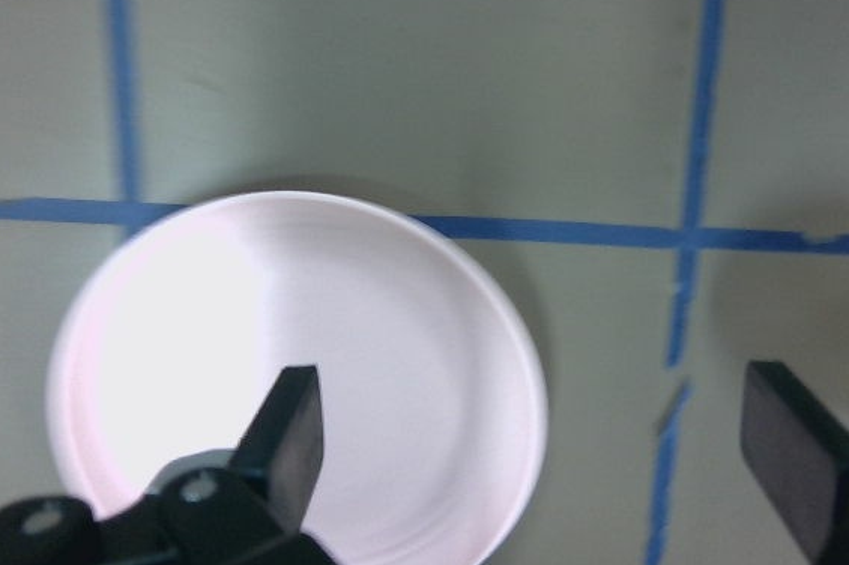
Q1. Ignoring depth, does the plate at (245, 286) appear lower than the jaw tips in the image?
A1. no

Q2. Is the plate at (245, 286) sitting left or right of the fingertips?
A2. left

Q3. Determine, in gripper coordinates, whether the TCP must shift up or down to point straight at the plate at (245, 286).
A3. down

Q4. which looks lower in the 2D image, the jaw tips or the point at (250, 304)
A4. the jaw tips

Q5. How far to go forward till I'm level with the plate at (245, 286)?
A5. 137 millimetres

